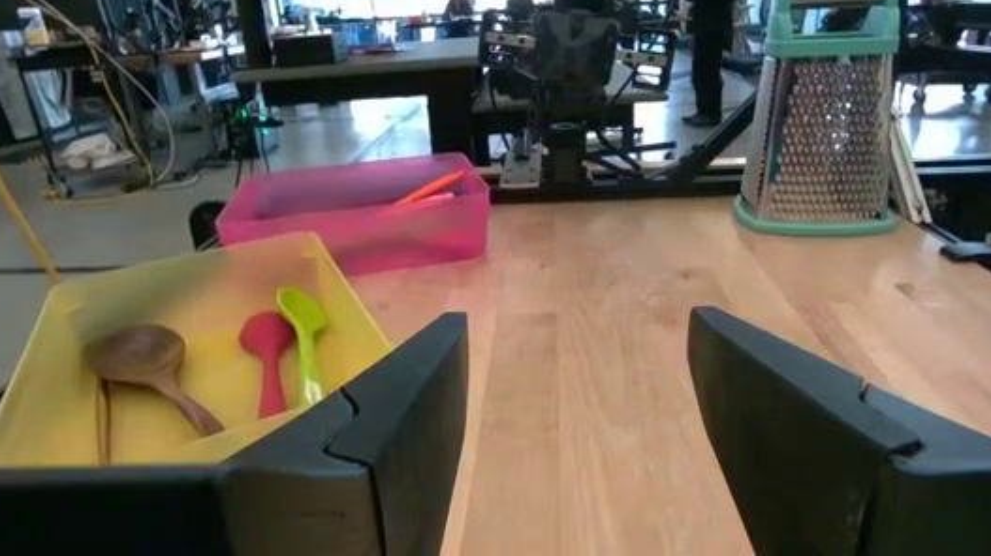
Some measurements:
In the gripper's frame, the red utensil at (267,333) sits relative to its pointing line, up or down, at 0.185 metres down.
To center the handle at (175,395) on the tool axis, the gripper moves 0.233 metres to the left and 0.184 metres down.
The left-right offset of the wooden spoon at (138,357) with respect to the end effector is 0.279 metres to the left.
Looking down the gripper's axis, the fingertips are behind the red utensil at (267,333) by 0.318 metres.
Along the gripper's pointing direction, the wooden spoon at (138,357) lies ahead of the fingertips by 0.272 metres.
Pointing the TCP at the wooden spoon at (138,357) means moving it in the image down.
